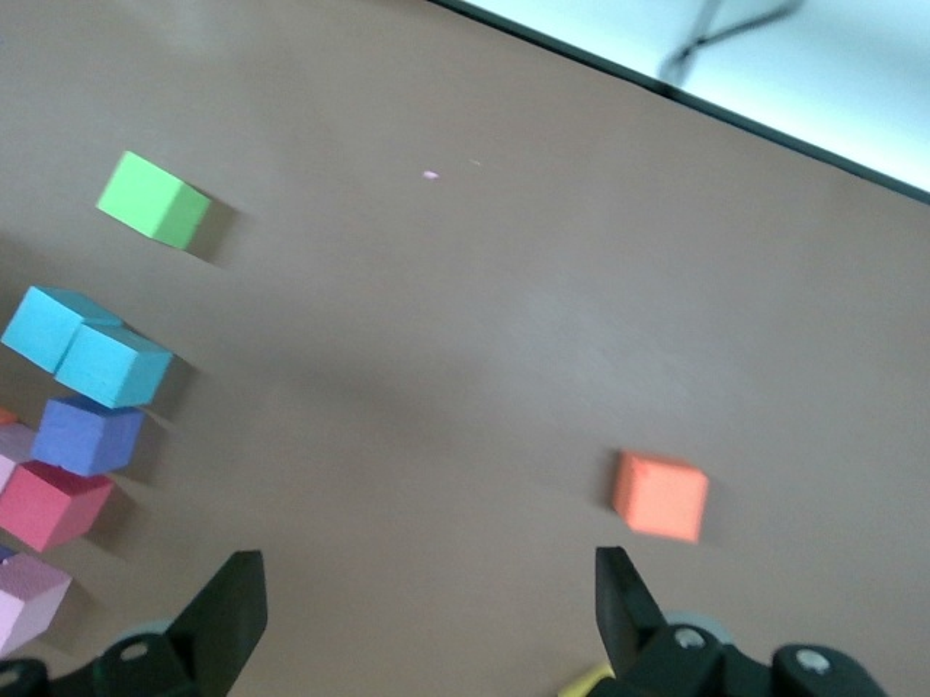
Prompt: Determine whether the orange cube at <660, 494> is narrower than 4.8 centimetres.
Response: no

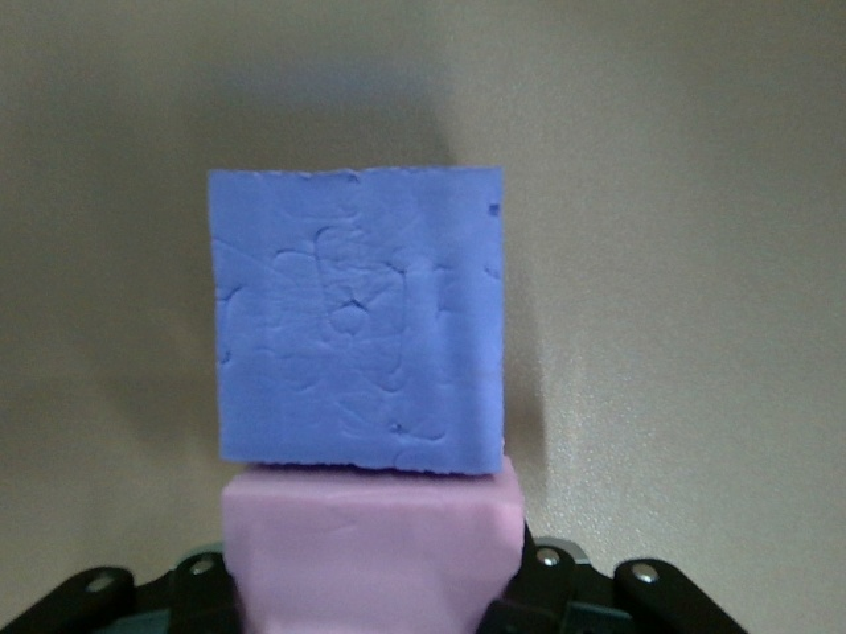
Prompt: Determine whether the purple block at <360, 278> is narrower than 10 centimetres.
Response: yes

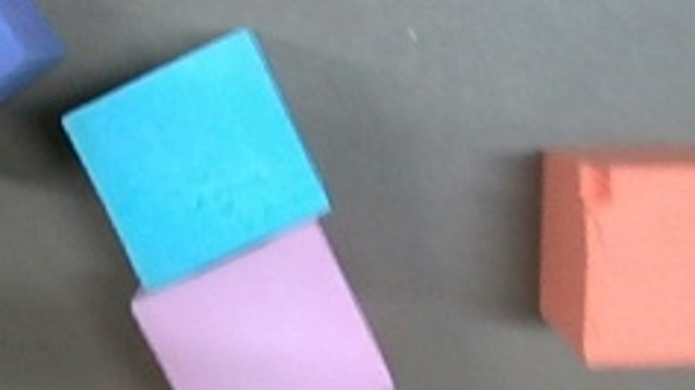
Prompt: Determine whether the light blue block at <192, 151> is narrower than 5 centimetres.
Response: no

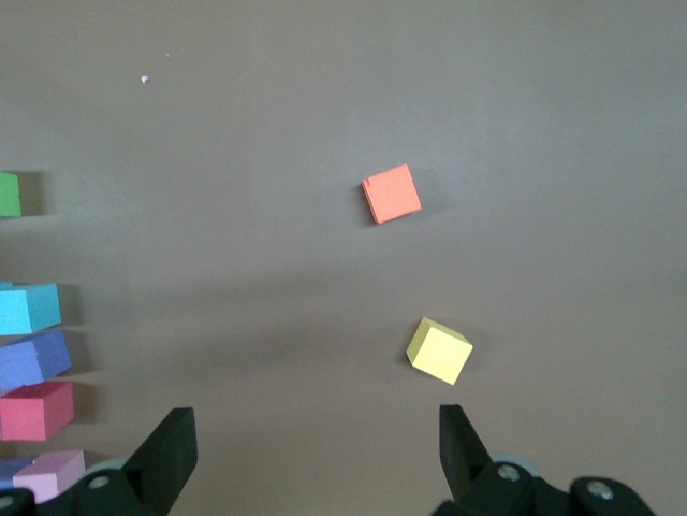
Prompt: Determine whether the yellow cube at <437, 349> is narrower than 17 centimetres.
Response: yes

